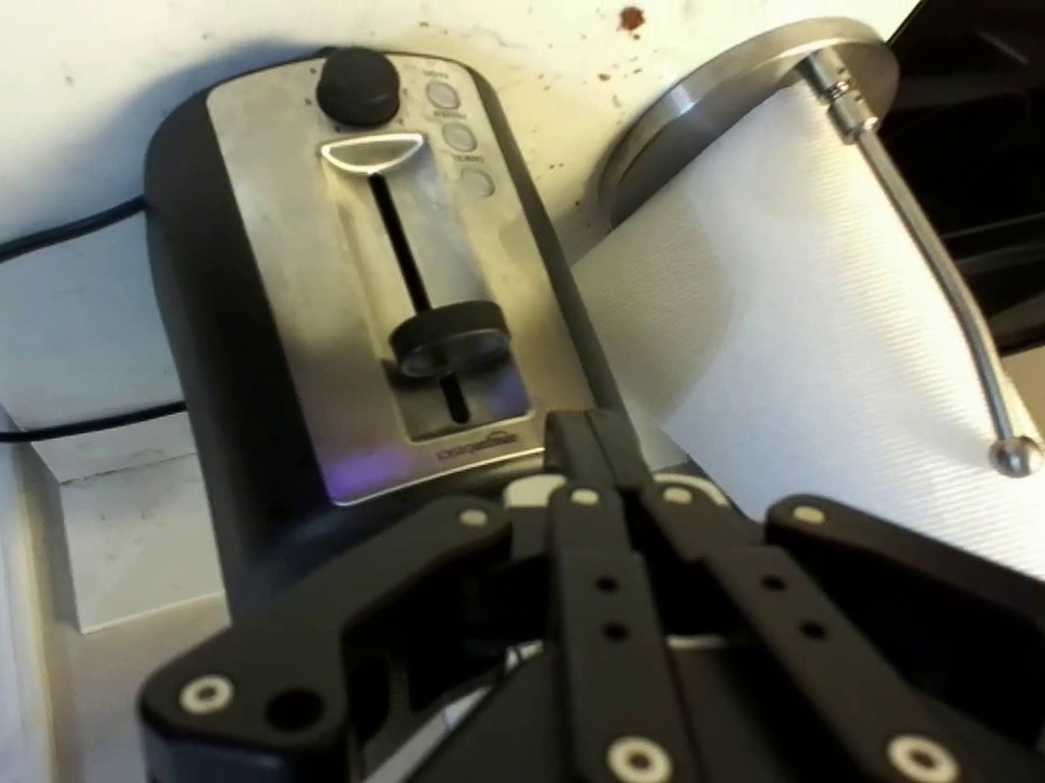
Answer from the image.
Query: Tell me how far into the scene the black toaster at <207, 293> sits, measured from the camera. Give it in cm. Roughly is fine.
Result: 27
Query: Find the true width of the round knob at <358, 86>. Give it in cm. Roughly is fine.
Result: 3
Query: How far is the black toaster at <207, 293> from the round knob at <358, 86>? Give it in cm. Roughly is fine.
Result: 9
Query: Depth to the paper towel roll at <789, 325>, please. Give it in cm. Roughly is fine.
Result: 38
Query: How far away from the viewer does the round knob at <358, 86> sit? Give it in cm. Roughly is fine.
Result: 27
